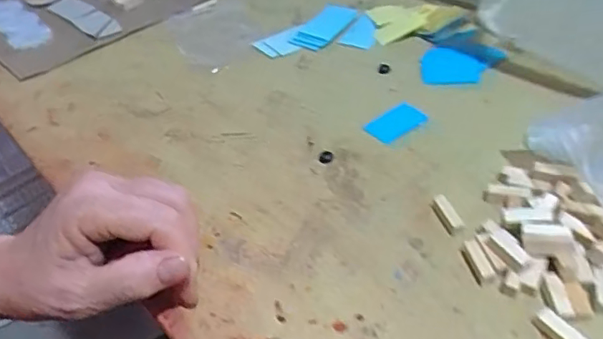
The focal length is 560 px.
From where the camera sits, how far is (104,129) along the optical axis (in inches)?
16.69

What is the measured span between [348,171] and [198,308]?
0.138 m

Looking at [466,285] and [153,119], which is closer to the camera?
[466,285]

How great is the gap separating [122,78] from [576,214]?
1.190 feet

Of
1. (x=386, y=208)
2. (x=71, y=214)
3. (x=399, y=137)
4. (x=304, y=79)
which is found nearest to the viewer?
(x=71, y=214)

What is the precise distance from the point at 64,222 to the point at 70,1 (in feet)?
1.294

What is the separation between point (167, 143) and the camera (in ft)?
1.337

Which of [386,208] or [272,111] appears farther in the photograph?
[272,111]

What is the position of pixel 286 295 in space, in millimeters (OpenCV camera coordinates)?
(-8, 68, 302)

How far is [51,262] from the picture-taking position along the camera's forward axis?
0.906 feet

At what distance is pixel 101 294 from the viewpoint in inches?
10.58

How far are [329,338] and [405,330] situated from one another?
0.039m

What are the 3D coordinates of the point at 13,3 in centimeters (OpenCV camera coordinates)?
(-30.8, -17.8, 60.1)

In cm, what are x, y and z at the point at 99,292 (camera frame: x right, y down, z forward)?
(-9.6, 5.9, 26.8)

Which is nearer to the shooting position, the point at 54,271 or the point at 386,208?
the point at 54,271

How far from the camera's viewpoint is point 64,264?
27.8cm

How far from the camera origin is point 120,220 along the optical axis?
276 mm

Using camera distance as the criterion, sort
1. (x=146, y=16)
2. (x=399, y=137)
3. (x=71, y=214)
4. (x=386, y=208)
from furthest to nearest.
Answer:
1. (x=146, y=16)
2. (x=399, y=137)
3. (x=386, y=208)
4. (x=71, y=214)

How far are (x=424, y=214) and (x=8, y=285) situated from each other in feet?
0.756

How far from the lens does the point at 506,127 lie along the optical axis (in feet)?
1.314

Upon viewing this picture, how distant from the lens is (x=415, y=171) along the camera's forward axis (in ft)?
1.224

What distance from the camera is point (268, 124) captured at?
1.355ft

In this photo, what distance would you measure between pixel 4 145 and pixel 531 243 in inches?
53.93
